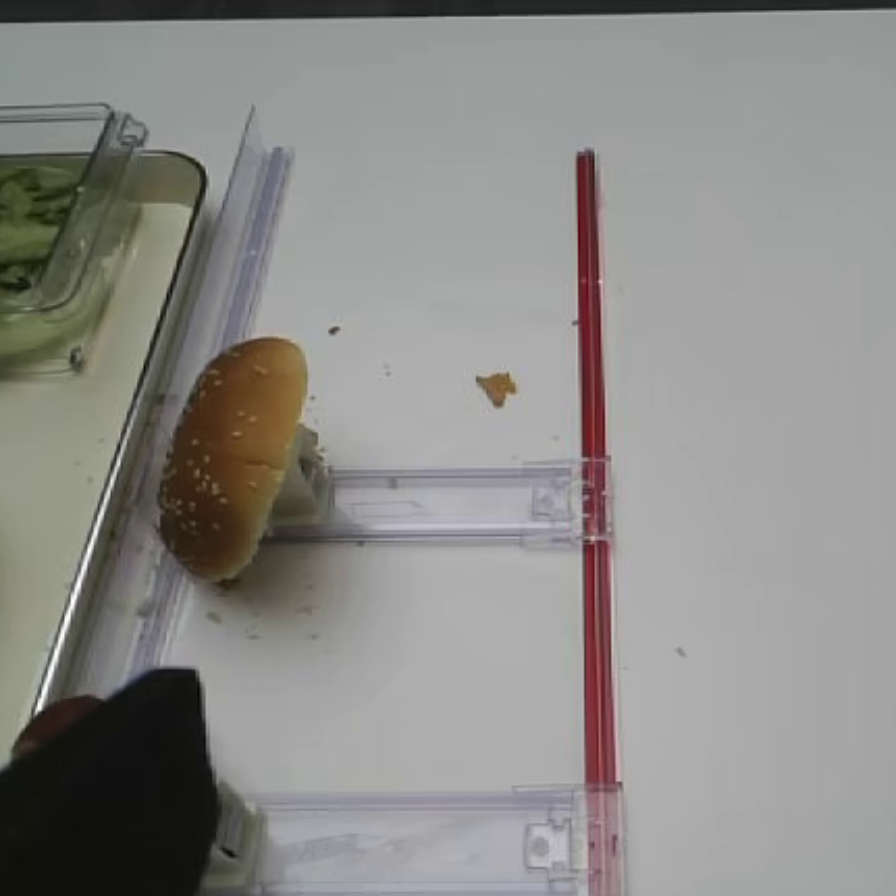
Question: The crumb at 495,385 left of the gripper? (yes/no)
Answer: yes

Question: How deep is the crumb at 495,385 relative to the fingertips, in the gripper's pointing direction?
Answer: approx. 32.9 centimetres

